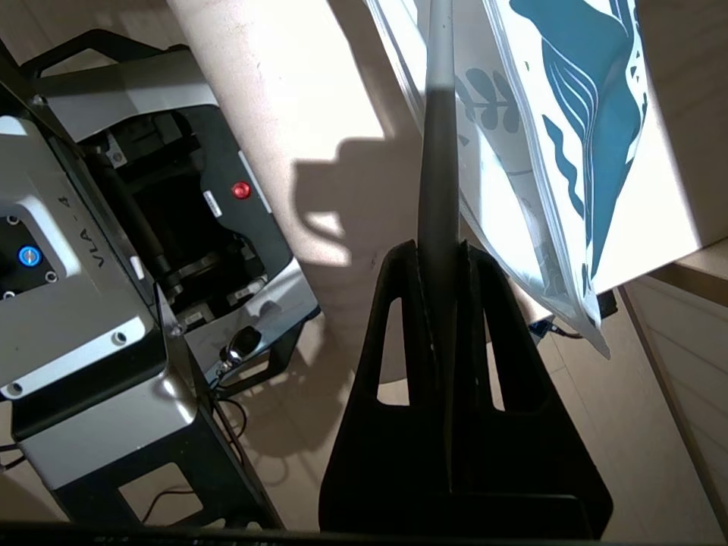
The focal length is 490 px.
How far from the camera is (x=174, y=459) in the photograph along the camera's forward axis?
45.5cm

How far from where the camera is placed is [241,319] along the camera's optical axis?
2.770 feet

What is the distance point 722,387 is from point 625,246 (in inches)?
31.65

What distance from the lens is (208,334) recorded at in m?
0.838

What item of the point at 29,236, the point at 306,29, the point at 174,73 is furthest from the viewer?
the point at 174,73

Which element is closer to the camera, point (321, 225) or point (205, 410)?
point (321, 225)

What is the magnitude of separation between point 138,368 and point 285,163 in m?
0.274

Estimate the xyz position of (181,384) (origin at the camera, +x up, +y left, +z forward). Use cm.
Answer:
(-9.9, 16.2, 45.0)

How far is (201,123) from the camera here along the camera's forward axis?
803mm

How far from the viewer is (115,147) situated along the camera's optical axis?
2.748 ft

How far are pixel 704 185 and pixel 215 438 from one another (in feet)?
1.411

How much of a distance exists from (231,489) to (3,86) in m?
0.390

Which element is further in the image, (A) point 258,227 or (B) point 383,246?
(A) point 258,227

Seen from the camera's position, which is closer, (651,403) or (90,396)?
(90,396)

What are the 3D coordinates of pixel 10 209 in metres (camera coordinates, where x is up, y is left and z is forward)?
(0.047, 0.261, 0.380)

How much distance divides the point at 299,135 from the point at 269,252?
59.9cm

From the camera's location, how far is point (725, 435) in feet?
3.076

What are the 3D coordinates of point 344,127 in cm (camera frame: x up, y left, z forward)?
(7.6, 1.0, 25.7)

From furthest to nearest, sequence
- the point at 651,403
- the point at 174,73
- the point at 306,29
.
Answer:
the point at 651,403, the point at 174,73, the point at 306,29

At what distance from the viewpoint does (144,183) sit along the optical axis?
0.866m

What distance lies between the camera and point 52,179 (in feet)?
1.336

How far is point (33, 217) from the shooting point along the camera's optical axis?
38.0 centimetres

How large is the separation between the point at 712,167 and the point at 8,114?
51.3 centimetres
